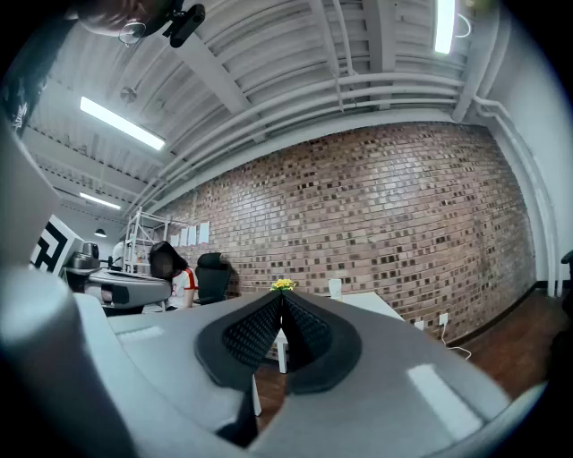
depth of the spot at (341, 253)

0.97 metres

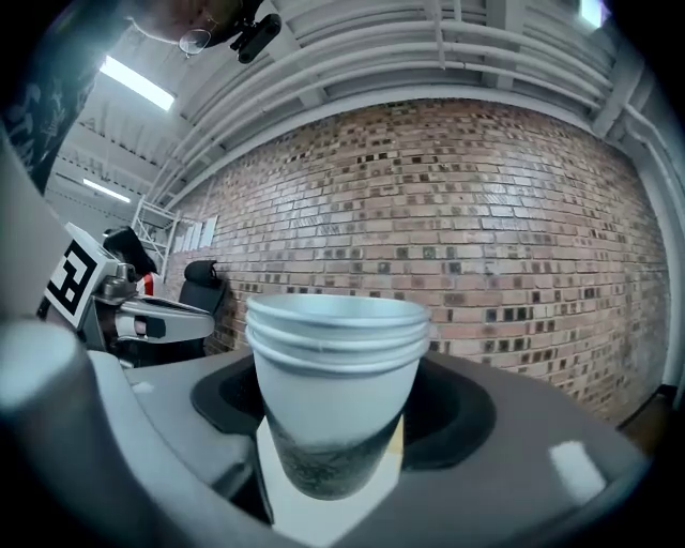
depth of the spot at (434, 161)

0.60 metres

